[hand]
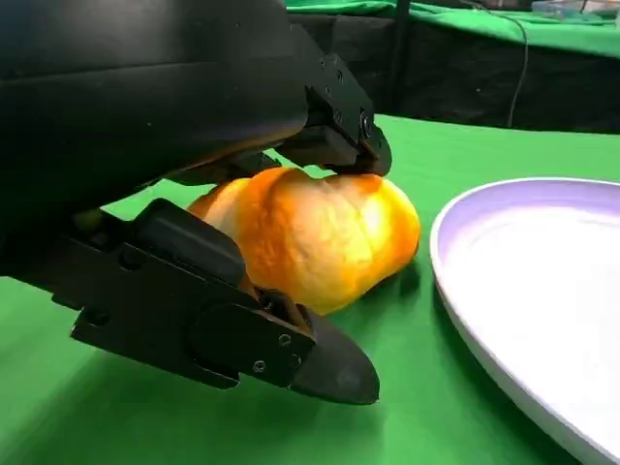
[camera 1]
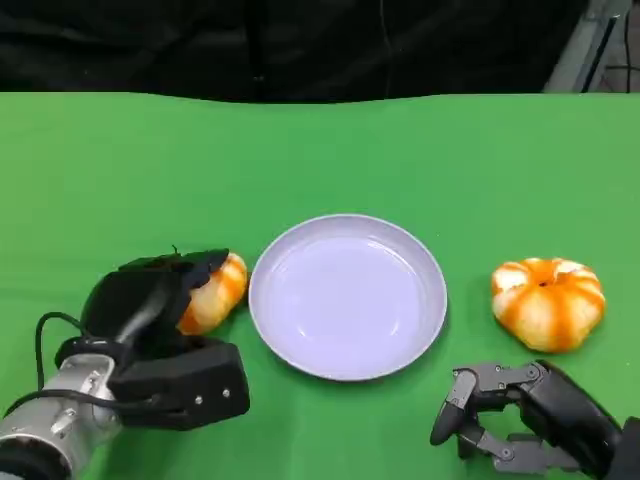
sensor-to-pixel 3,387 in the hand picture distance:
12.4 centimeters
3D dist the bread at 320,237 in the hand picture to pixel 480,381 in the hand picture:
7.4 centimeters
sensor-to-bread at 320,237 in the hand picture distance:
12.5 centimeters
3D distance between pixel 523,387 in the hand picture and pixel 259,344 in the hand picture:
7.4 centimeters
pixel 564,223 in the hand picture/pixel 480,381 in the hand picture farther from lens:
pixel 564,223 in the hand picture
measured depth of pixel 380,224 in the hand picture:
14.0 centimeters
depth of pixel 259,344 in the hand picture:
8.7 centimeters
